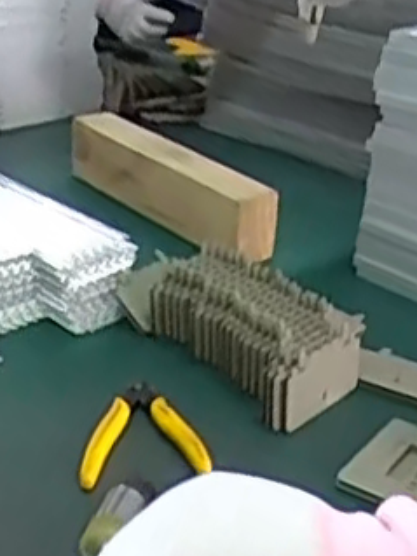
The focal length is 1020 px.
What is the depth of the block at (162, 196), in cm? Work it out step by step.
Edges: (71, 139), (275, 236)
True size across the view ≈ 22.2 cm
Apparent size = √((275 − 71)² + (236 − 139)²) = 226 px
Depth = focal length × true size / apparent size = 1020 × 22.2 / 226 = 100.2 cm
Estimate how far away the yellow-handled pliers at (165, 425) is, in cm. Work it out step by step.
Edges: (78, 466), (213, 466)
True size across the view ≈ 8.8 cm
Apparent size = 213 − 78 = 135 px
Depth = focal length × true size / apparent size = 1020 × 8.8 / 135 = 66.5 cm
